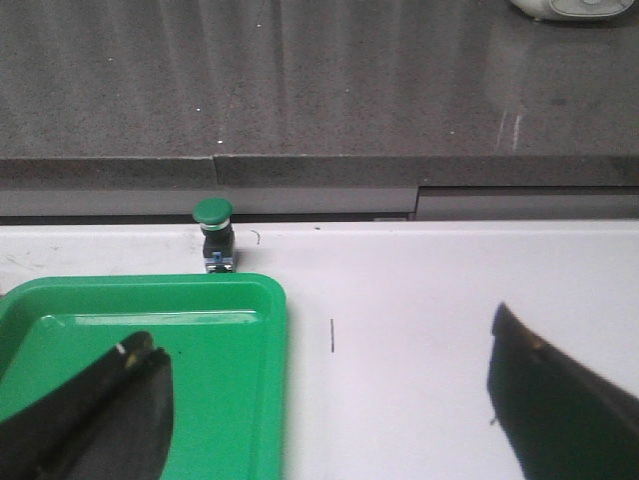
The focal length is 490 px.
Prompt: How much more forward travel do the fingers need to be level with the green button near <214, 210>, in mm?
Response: Roughly 356 mm ahead of the tips.

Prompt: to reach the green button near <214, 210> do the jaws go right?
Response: no

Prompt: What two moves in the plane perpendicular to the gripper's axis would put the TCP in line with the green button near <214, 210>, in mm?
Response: Shift 105 mm left and 81 mm down.

